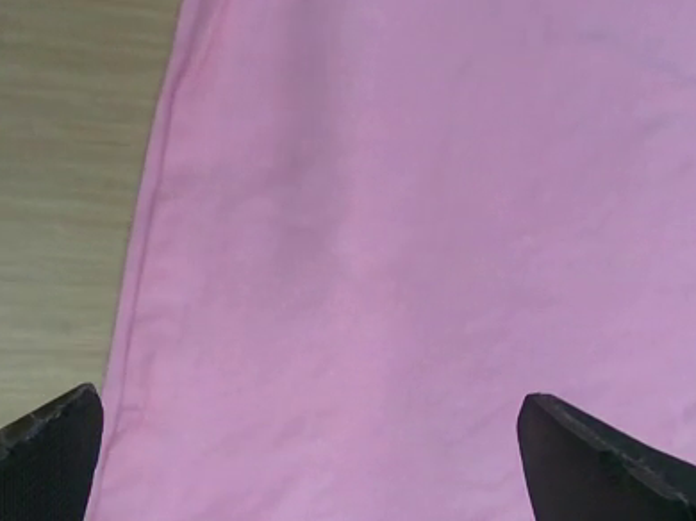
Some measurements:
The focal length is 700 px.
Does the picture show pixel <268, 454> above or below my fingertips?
below
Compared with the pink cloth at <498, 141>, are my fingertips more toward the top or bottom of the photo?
bottom
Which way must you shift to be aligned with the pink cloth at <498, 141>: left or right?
right
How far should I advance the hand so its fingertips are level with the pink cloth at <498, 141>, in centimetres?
20.0
